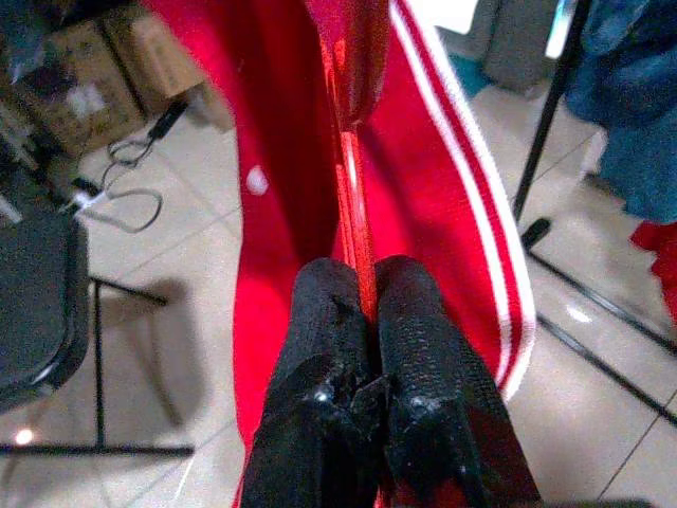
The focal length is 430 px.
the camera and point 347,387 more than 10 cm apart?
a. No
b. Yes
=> a. No
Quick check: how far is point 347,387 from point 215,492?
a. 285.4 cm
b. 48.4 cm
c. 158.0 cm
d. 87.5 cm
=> d. 87.5 cm
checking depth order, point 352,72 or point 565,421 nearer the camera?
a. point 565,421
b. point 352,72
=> b. point 352,72
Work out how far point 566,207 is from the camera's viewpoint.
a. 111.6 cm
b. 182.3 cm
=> a. 111.6 cm
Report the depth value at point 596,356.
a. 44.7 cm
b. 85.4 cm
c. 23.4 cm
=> b. 85.4 cm
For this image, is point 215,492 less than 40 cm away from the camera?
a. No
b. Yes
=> a. No
